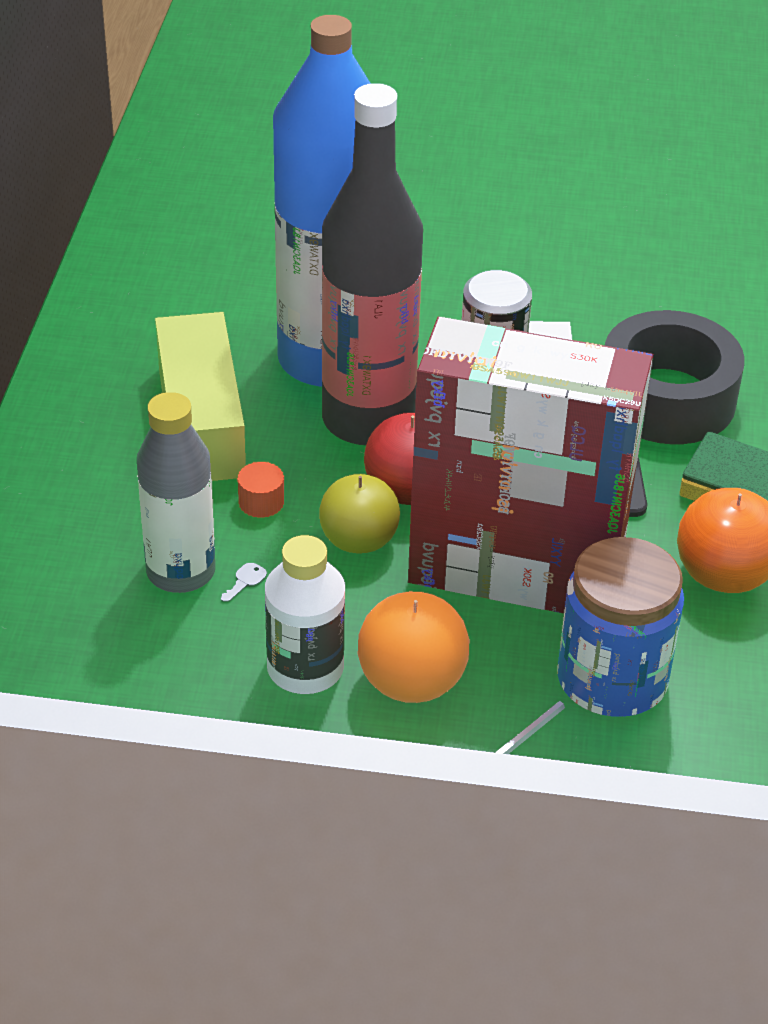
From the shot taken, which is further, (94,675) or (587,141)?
(587,141)

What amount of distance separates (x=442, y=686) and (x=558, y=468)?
17.0 cm

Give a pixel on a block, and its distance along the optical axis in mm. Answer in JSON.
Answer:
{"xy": [206, 384], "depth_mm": 1561}

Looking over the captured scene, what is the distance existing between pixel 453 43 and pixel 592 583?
88.1 cm

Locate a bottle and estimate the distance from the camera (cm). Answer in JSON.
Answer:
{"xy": [175, 498], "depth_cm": 140.7}

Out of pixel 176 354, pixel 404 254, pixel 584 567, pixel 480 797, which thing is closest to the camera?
pixel 480 797

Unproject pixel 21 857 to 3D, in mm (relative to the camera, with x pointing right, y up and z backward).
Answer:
(-186, -177, -1019)

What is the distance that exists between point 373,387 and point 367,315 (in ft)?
0.235

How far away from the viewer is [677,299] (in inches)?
68.55

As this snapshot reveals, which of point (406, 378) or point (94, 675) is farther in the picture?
point (406, 378)

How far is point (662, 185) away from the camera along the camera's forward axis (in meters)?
1.866

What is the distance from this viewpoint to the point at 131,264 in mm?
1760

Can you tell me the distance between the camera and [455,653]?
136.5 centimetres

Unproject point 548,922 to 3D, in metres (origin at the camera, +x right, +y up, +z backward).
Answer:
(0.082, -0.205, -0.994)

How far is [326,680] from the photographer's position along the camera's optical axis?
1.402 meters

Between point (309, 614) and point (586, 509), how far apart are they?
0.209 m

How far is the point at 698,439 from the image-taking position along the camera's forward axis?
63.20 inches

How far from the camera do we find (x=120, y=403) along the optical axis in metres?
1.625

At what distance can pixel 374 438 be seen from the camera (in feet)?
4.984
